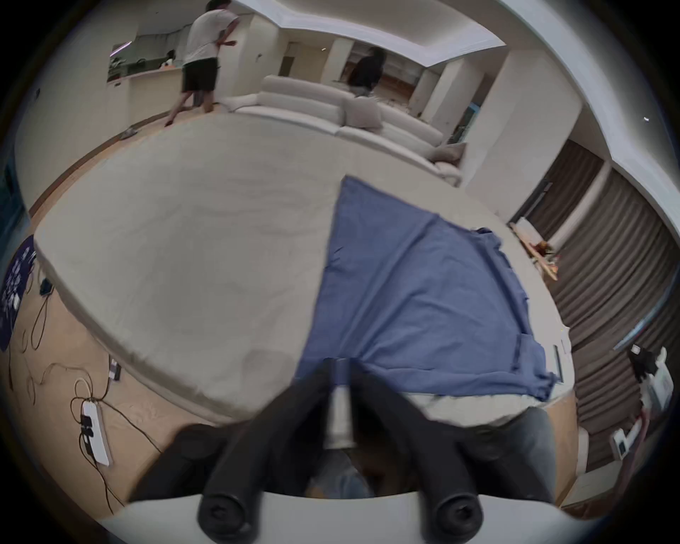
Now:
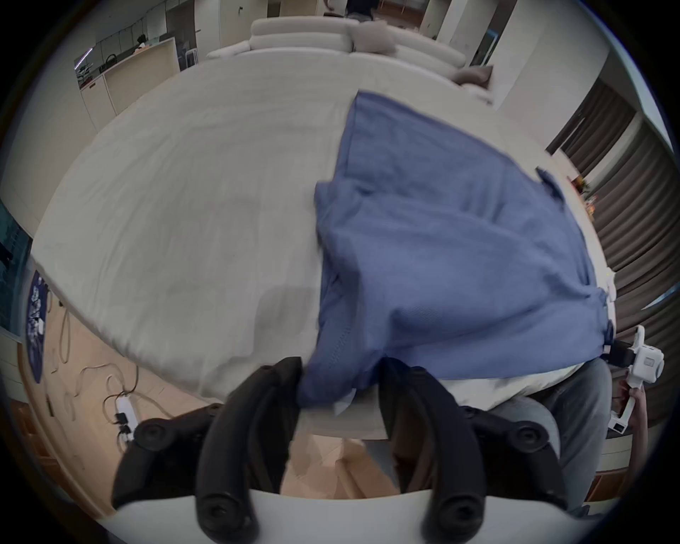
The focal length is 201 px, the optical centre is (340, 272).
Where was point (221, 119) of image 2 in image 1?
[217, 204]
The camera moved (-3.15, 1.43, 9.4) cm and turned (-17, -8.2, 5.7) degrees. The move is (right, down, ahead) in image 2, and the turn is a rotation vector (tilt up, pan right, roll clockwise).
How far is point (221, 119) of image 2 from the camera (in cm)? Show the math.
In image 1: (217, 204)
Lens distortion: too large to triangulate
Estimated depth ≈ 17.5 cm
